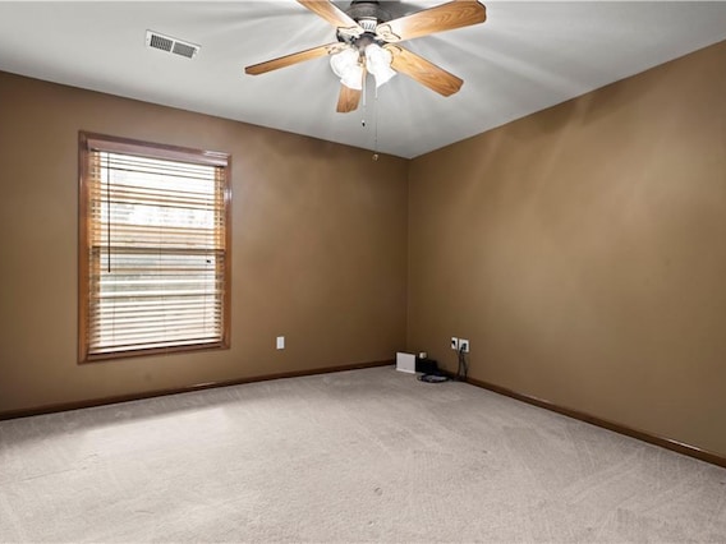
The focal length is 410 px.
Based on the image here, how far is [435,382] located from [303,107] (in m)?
2.84

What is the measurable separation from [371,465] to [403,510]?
1.47 ft

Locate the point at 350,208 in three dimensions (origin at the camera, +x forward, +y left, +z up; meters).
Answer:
(4.53, 0.14, 0.70)

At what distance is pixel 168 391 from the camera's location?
11.4ft

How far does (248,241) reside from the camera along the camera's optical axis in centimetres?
387

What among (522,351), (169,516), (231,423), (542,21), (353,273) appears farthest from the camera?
(353,273)

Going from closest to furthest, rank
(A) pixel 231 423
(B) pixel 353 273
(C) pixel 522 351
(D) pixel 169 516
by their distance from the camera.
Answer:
(D) pixel 169 516 → (A) pixel 231 423 → (C) pixel 522 351 → (B) pixel 353 273

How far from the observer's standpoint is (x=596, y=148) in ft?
10.1

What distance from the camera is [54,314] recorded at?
3.01m

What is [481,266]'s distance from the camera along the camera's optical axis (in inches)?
160

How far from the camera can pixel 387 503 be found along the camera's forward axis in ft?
6.46

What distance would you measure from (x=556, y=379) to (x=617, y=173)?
1.64m

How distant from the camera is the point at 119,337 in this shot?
10.8ft

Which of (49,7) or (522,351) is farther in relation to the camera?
(522,351)

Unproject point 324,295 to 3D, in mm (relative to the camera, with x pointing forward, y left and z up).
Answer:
(4352, 421, -253)

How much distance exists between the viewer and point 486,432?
9.40ft

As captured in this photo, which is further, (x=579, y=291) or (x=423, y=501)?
(x=579, y=291)

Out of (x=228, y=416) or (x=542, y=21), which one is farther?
(x=228, y=416)

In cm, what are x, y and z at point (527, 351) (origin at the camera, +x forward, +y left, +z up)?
(359, -142, -69)

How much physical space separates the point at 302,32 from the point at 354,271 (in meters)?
2.61

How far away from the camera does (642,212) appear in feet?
9.29

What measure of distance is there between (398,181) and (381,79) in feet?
8.36

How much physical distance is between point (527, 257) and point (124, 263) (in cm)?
340
